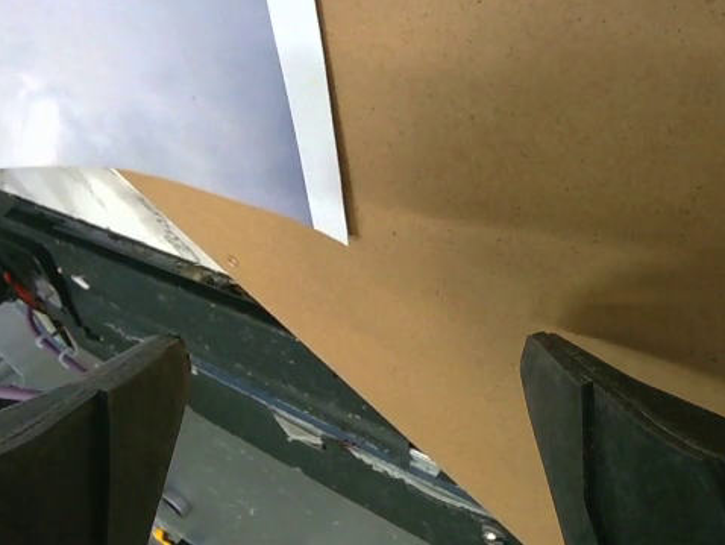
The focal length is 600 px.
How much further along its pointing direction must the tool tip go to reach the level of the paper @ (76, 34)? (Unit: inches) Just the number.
5
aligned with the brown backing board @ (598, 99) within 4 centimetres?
no
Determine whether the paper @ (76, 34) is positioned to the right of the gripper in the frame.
no
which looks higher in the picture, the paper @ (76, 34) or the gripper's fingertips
the paper @ (76, 34)
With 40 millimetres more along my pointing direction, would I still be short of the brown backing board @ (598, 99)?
no
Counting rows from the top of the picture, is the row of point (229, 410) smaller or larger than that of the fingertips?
larger
